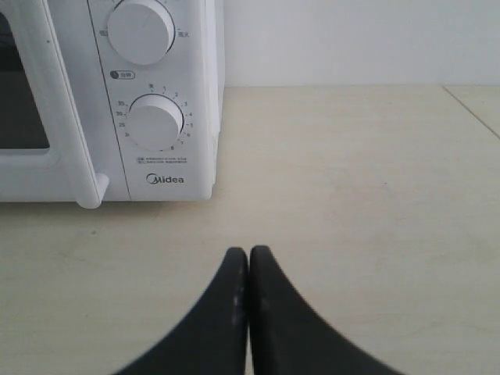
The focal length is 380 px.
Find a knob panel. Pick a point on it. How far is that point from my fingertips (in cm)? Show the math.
Where the fingertips would meet: at (247, 273), depth ≈ 12.0 cm
Knob panel: at (157, 122), depth ≈ 31.7 cm
Forward = object depth − fingertip depth = 31.7 − 12.0 = 19.7 cm
Right of the fingertips ≈ -7.4 cm
Down from the fingertips ≈ -7.2 cm
Straight-line distance = √(forward² + right² + down²) = √(19.7² + (-7.4)² + (-7.2)²) = 22.2 cm
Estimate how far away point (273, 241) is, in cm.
36.9
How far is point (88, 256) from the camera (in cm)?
35.3
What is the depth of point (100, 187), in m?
0.357
